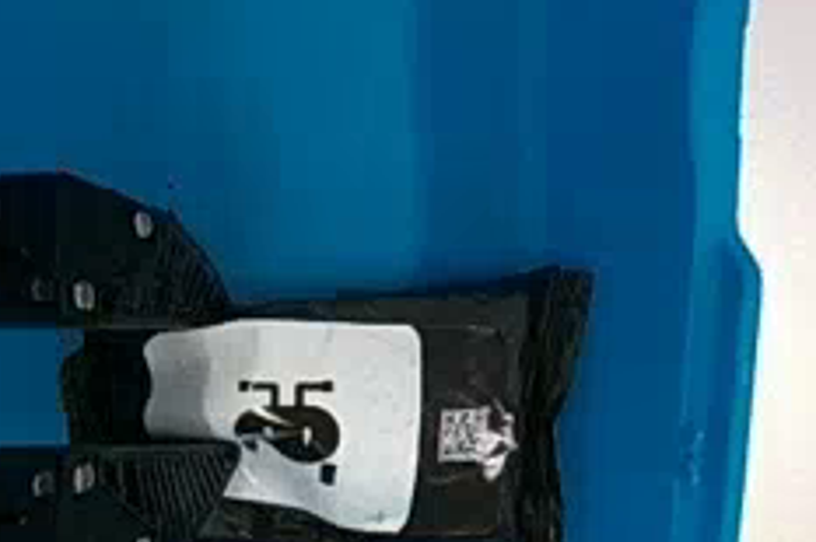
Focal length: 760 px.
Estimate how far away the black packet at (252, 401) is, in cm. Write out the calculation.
Real span ≈ 12.6 cm
Endpoints: (63, 388), (556, 422)
Span in pixels = √((556 - 63)² + (422 - 388)²) = 494 px
Distance from the camera = focal length × real span / span in pixels = 760 × 12.6 / 494 = 19.4 cm
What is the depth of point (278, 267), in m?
0.21
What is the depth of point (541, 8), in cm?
21.9
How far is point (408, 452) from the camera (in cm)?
19.6
